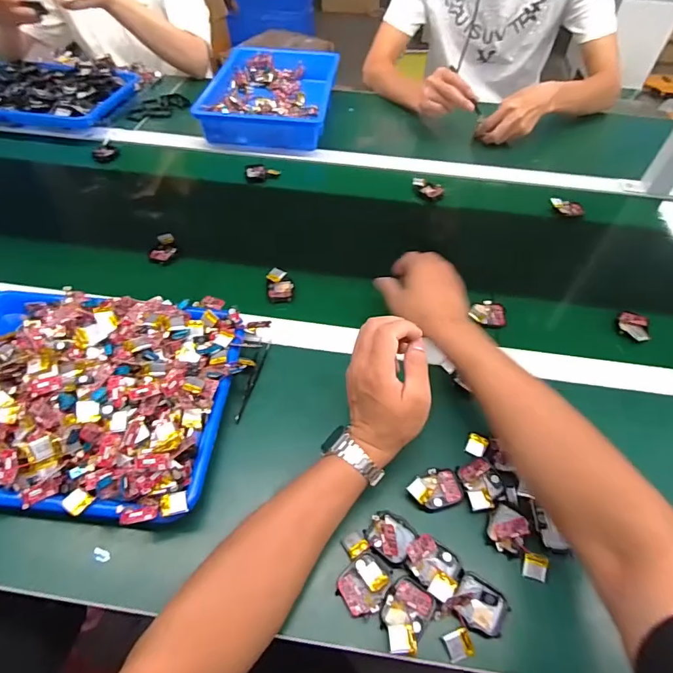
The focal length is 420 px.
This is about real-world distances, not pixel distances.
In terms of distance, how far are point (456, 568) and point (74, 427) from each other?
370 mm

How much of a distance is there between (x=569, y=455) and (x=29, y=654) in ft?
2.206

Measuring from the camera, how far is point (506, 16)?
0.911m

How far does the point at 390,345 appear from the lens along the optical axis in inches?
14.29

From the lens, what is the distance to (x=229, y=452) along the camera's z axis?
1.505 ft

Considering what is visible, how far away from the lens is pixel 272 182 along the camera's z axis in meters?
0.765

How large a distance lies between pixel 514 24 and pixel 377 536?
3.507 ft

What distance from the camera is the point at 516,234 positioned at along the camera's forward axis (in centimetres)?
111.0

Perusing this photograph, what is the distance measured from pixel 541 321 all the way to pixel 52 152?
117.8 centimetres

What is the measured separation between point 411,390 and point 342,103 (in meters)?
0.791

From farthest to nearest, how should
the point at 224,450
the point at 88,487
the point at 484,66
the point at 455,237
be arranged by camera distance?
the point at 455,237 > the point at 484,66 > the point at 224,450 > the point at 88,487

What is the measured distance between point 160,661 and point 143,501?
0.447 ft

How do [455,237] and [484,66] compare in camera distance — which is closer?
[484,66]

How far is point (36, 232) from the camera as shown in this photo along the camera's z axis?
1.339 metres

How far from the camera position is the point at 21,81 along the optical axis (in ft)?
2.716

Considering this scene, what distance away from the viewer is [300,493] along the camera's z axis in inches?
14.10

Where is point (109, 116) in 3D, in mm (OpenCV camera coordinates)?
(-445, -431, 830)

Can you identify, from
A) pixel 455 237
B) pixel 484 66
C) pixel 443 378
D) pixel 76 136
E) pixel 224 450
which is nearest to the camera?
pixel 224 450

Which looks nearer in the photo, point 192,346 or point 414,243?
point 192,346

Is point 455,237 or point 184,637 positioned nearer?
point 184,637

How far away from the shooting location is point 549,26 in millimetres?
912

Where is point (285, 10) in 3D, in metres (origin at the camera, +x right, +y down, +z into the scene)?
(-0.263, -1.689, 2.199)

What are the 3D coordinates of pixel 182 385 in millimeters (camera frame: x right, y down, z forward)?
(-157, 50, 432)
